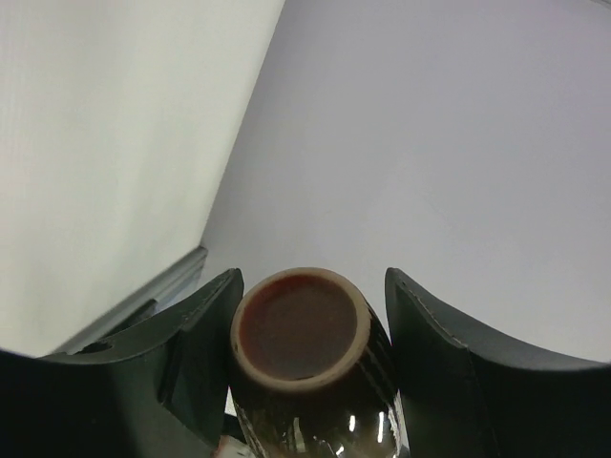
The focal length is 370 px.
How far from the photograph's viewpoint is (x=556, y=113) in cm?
62.7

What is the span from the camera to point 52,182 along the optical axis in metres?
0.307

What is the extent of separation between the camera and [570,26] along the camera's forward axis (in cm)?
58.9

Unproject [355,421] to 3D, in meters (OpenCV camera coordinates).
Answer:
(0.013, 0.057, 0.110)

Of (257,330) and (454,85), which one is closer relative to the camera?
(257,330)

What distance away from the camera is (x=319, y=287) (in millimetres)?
125

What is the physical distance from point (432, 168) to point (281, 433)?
0.657m

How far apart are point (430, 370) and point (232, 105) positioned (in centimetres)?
59.2

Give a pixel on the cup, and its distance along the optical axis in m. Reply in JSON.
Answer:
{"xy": [301, 334], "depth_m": 0.115}

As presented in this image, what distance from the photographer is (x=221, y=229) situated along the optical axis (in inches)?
32.15

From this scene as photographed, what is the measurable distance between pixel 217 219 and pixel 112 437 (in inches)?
30.41

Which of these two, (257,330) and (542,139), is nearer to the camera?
(257,330)

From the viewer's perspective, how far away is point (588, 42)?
589 mm

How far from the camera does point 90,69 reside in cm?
29.1

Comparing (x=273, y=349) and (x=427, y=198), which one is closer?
(x=273, y=349)

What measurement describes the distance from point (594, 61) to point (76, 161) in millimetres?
746

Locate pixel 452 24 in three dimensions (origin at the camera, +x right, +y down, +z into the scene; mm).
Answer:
(240, -346, 622)

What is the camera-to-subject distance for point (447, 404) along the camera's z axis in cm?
7.1
